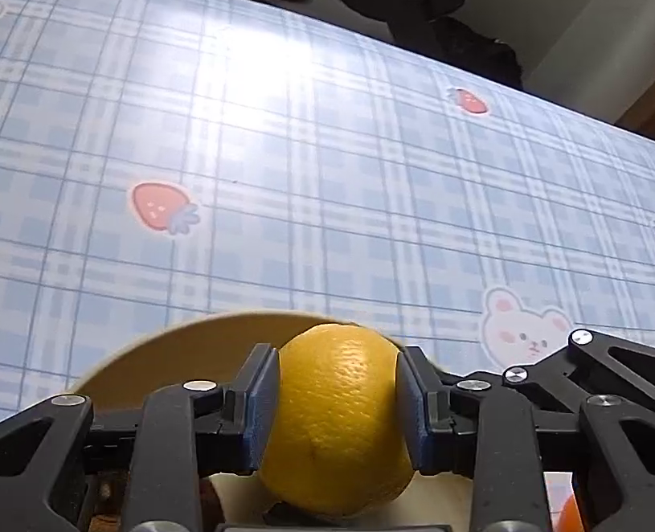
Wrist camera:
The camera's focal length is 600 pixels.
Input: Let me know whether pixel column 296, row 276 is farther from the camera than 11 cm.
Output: yes
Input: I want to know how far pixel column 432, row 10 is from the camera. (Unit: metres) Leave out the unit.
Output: 0.950
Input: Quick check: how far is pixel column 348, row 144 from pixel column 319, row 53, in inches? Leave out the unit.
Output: 2.9
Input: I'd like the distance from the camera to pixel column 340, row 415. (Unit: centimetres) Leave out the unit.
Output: 14.6
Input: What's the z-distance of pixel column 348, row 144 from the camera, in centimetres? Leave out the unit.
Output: 30.7
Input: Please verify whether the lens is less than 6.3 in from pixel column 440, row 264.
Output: no
